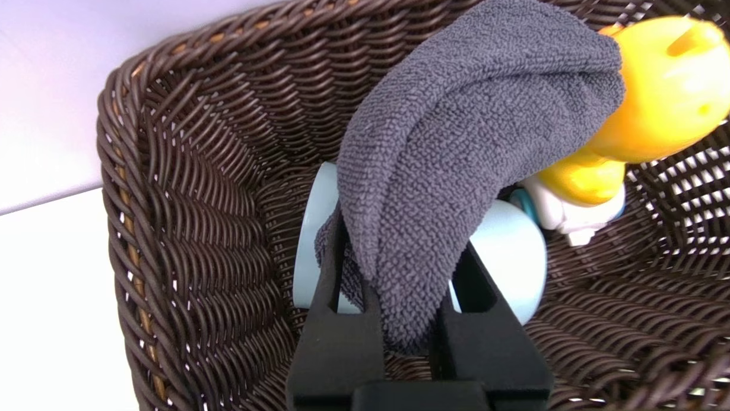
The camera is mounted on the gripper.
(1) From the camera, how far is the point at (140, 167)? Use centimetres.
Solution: Estimated at 15.4 cm.
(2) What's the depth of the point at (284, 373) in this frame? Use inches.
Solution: I'd say 7.6 in.
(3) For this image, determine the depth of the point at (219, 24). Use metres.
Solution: Around 0.167 m.
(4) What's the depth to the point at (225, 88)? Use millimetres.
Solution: 188 mm.
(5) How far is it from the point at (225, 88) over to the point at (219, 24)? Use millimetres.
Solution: Roughly 31 mm.
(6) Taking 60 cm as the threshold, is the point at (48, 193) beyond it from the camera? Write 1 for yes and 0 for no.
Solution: 0
